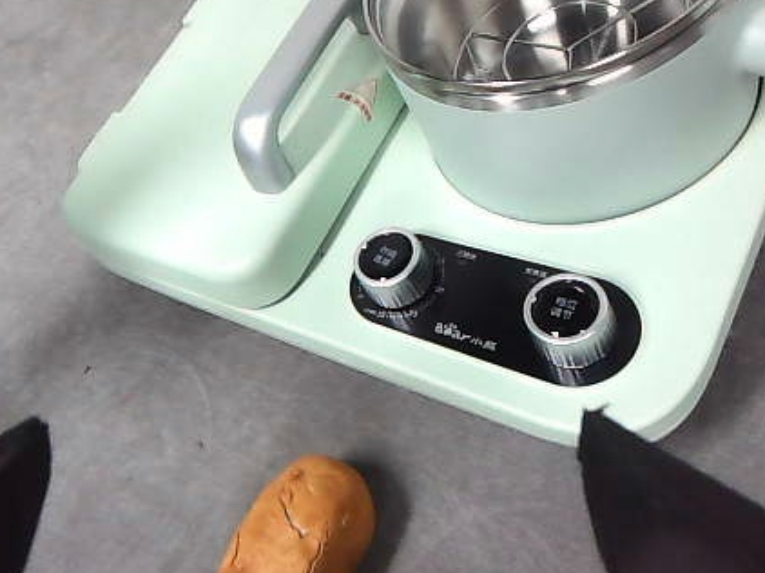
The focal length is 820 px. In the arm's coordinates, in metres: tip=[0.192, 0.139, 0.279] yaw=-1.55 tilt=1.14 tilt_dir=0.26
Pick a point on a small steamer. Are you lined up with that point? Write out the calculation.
Small steamer: at (571, 147)
Going straight down, the gripper lands: below the image
Error right in the image ~ 0.042 m
Error up in the image ~ 0.182 m
Image right, in the arm's axes = (cos(yaw), sin(yaw)) = (cos(-1.55), sin(-1.55)) = (0.021, -1.000)
Image up, in the arm's axes = (-sin(yaw), cos(yaw)) = (1.000, 0.021)
Move = error right * image right + error up * image up = 0.042 * (0.021, -1.000) + 0.182 * (1.000, 0.021) = (0.183, -0.038) m
Target = tip + move = (0.192, 0.139) + (0.183, -0.038) = (0.375, 0.101) m
Distance to move = sqrt(0.183**2 + (-0.038)**2) = 0.187 m
Lined up (within 0.02 m)? 0.187 >= 0.02, so no
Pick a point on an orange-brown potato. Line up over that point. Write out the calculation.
Orange-brown potato: at (285, 557)
Going straight down, the gripper lands: below the image
Error right in the image ~ -0.115 m
Error up in the image ~ 0.067 m
Image right, in the arm's axes = (cos(yaw), sin(yaw)) = (cos(-1.55), sin(-1.55)) = (0.021, -1.000)
Image up, in the arm's axes = (-sin(yaw), cos(yaw)) = (1.000, 0.021)
Move = error right * image right + error up * image up = -0.115 * (0.021, -1.000) + 0.067 * (1.000, 0.021) = (0.065, 0.116) m
Target = tip + move = (0.192, 0.139) + (0.065, 0.116) = (0.257, 0.255) m
Distance to move = sqrt(0.065**2 + 0.116**2) = 0.133 m
Lined up already (within 0.02 m)? 0.133 >= 0.02, so no
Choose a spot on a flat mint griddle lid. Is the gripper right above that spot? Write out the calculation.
Flat mint griddle lid: at (211, 176)
Going straight down, the gripper lands: below the image
Error right in the image ~ -0.138 m
Error up in the image ~ 0.254 m
Image right, in the arm's axes = (cos(yaw), sin(yaw)) = (cos(-1.55), sin(-1.55)) = (0.021, -1.000)
Image up, in the arm's axes = (-sin(yaw), cos(yaw)) = (1.000, 0.021)
Move = error right * image right + error up * image up = -0.138 * (0.021, -1.000) + 0.254 * (1.000, 0.021) = (0.251, 0.143) m
Target = tip + move = (0.192, 0.139) + (0.251, 0.143) = (0.443, 0.282) m
Distance to move = sqrt(0.251**2 + 0.143**2) = 0.289 m
Lined up (within 0.02 m)? 0.289 >= 0.02, so no
